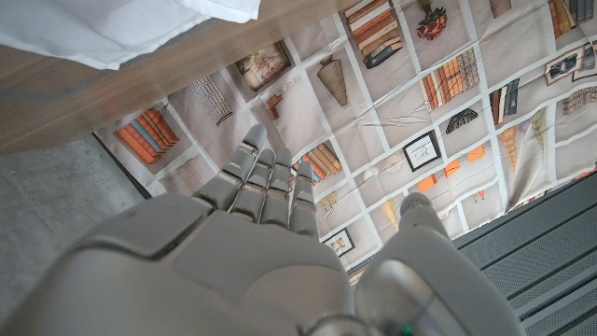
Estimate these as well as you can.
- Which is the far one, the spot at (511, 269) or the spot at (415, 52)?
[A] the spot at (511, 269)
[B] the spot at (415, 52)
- [A] the spot at (511, 269)
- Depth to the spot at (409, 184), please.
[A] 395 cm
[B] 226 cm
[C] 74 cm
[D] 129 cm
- [C] 74 cm
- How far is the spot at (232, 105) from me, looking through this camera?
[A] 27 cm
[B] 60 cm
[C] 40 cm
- [B] 60 cm
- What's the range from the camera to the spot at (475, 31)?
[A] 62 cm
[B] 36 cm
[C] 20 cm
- [A] 62 cm
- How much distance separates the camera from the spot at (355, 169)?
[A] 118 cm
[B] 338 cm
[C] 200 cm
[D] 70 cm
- [D] 70 cm
